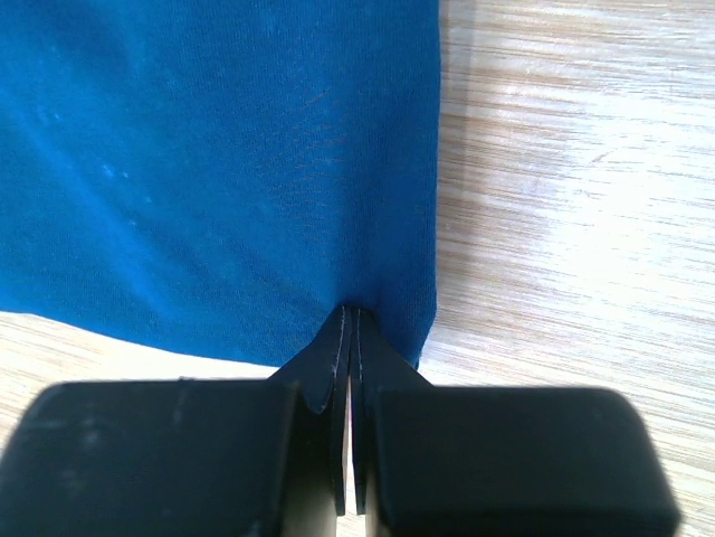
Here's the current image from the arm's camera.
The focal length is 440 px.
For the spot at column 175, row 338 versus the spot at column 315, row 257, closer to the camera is the spot at column 315, row 257.
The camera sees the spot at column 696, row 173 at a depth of 11 cm.
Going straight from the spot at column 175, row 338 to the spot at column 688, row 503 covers 20 cm.
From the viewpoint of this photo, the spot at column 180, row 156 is 13 cm away.
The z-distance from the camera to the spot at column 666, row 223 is 11 cm.
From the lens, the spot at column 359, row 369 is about 9 cm away.
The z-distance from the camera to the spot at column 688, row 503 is 15 cm.
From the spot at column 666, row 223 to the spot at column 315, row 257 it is 10 cm.
